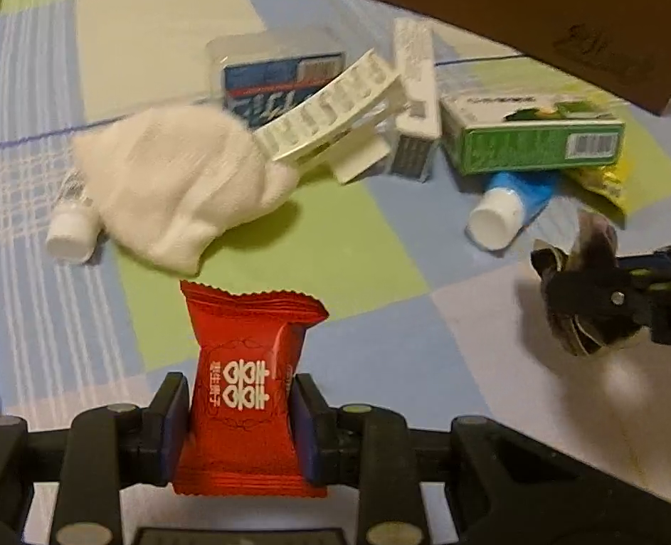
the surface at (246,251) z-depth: 10.7 inches
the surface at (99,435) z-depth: 3.4 inches
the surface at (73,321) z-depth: 9.2 inches
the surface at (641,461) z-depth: 9.7 inches
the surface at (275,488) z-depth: 5.3 inches
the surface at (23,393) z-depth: 8.2 inches
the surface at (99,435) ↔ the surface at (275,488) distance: 2.4 inches
